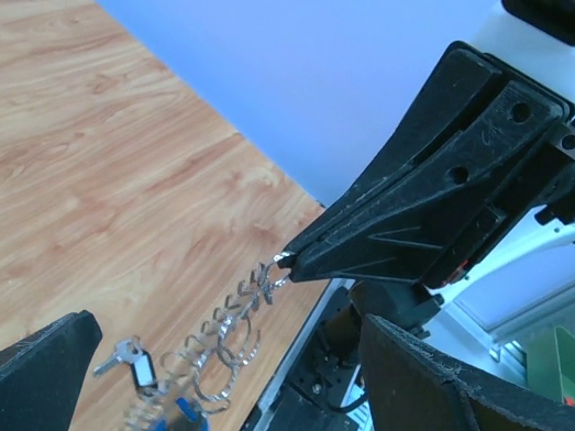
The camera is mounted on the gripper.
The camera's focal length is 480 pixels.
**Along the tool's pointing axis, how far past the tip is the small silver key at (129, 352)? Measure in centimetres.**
14.5 cm

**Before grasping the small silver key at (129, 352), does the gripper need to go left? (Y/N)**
Y

